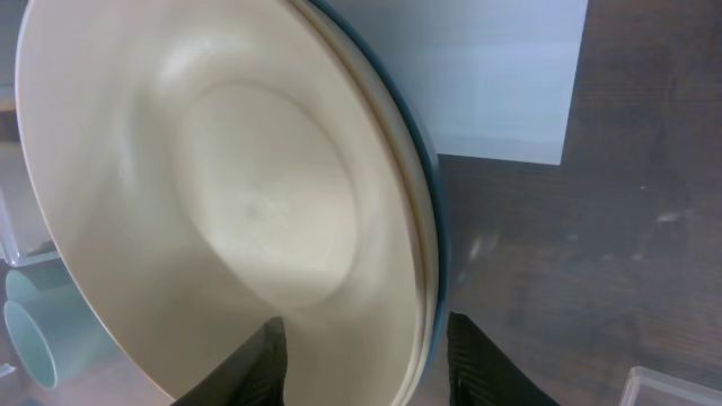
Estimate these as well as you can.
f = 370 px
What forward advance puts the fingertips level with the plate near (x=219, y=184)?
Still 118 mm.
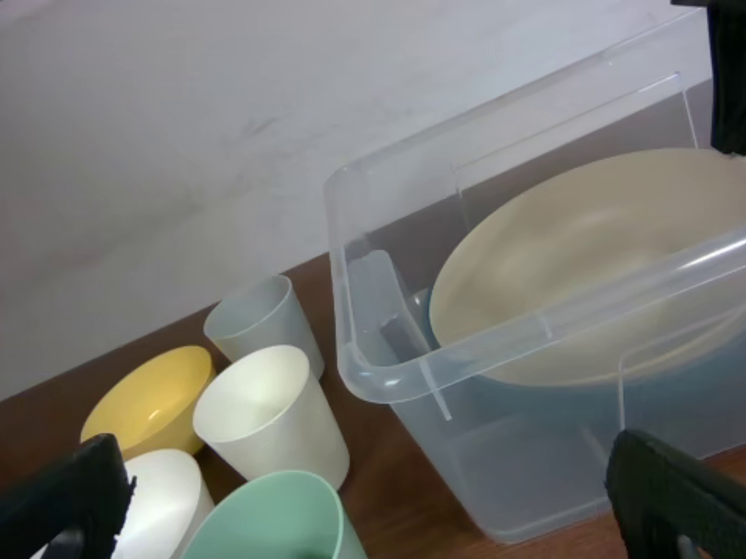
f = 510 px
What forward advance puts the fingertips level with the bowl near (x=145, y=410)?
Still 284 mm.
